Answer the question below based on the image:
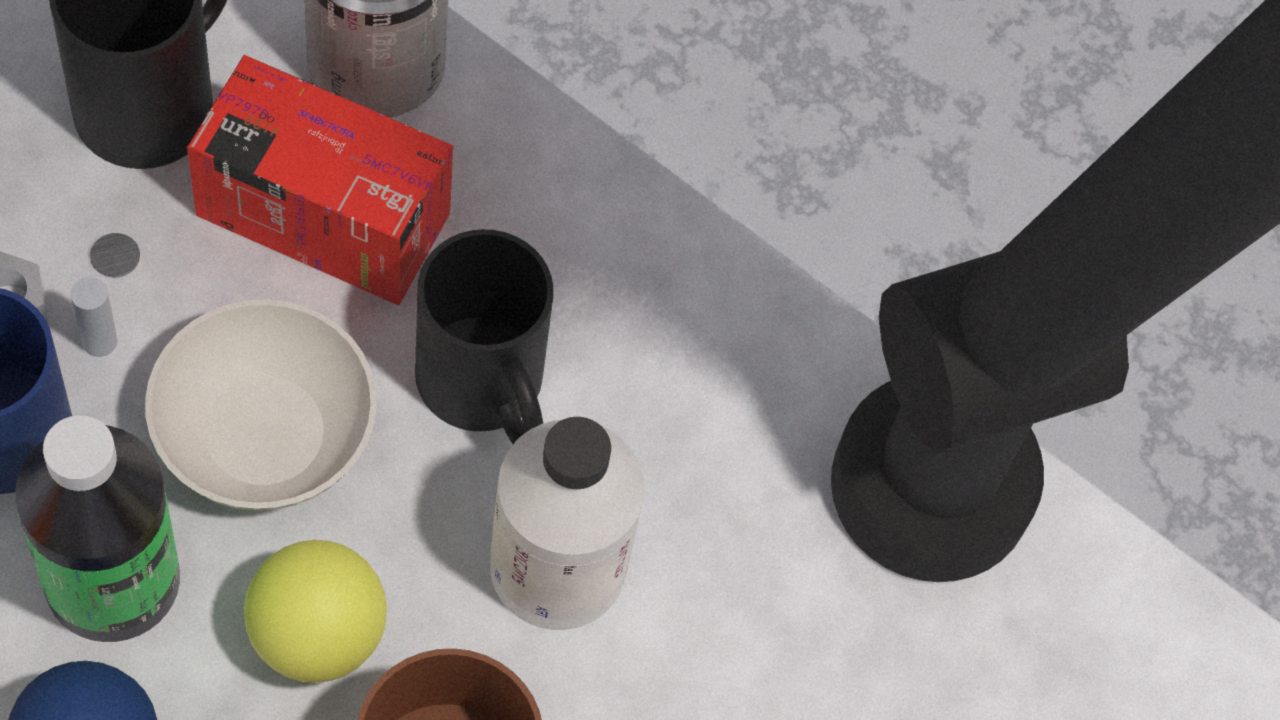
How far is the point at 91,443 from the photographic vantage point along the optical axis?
114.8 cm

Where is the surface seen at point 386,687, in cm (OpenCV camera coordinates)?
(-11.5, 14.9, 121.0)

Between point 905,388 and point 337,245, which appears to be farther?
point 337,245

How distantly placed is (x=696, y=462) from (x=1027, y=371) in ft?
0.857

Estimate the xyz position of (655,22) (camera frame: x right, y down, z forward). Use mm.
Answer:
(14, -302, 2378)

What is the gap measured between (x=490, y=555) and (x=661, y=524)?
88 mm

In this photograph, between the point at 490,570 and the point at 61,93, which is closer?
the point at 490,570

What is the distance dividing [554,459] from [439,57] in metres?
0.303

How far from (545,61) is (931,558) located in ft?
3.723

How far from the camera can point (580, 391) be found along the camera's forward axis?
1.356 meters

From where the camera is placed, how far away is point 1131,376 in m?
2.267

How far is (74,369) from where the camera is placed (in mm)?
1336

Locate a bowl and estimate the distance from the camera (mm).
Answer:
(260,404), 1333 mm

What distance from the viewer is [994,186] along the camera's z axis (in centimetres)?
233.6

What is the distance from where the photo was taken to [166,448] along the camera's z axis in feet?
4.236

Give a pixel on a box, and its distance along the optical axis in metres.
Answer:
(321, 179), 1.312 metres

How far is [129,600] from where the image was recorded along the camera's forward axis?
1.235m

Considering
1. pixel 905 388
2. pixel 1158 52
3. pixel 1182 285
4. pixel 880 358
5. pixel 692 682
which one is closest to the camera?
pixel 1182 285

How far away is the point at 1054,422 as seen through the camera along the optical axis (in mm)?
2242
